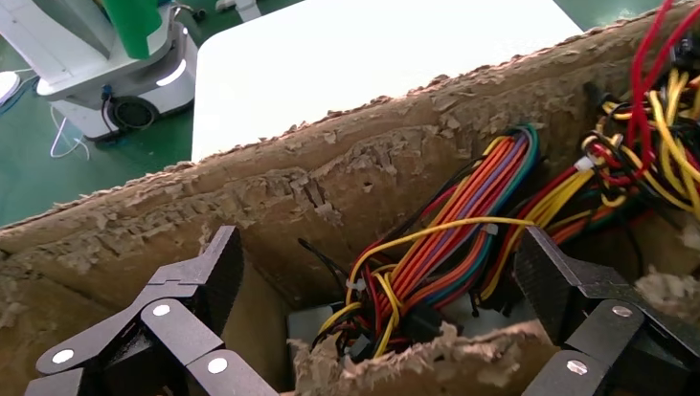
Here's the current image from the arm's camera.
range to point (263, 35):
0.788 meters.
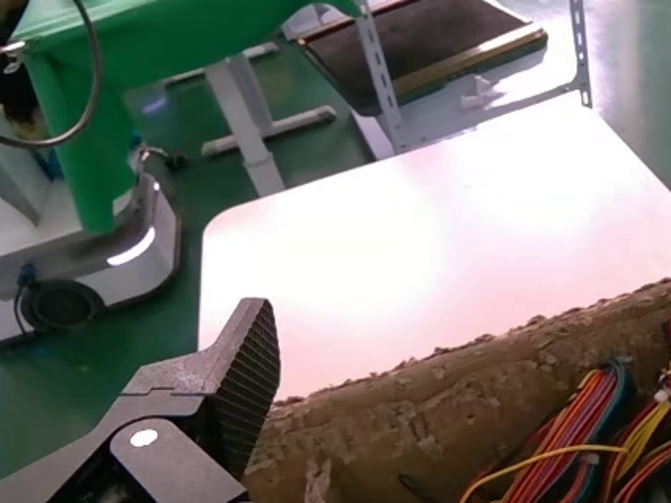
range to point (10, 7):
1.979 meters.
